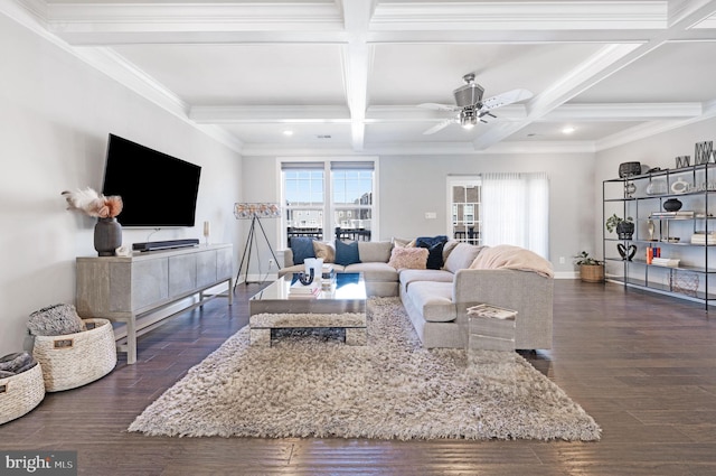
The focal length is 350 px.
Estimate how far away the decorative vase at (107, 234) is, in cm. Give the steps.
Edges: (107, 217), (107, 256)
Real size ≈ 30.3 cm
Size in the image = 256 - 217 = 39 px
Distance = focal length × real size / size in the image = 350 × 30.3 / 39 = 271.9 cm
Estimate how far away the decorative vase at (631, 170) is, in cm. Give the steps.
Edges: (618, 171), (641, 167)
Real size ≈ 37.5 cm
Size in the image = √((641 - 618)² + (171 - 167)²) = 23 px
Distance = focal length × real size / size in the image = 350 × 37.5 / 23 = 570.7 cm
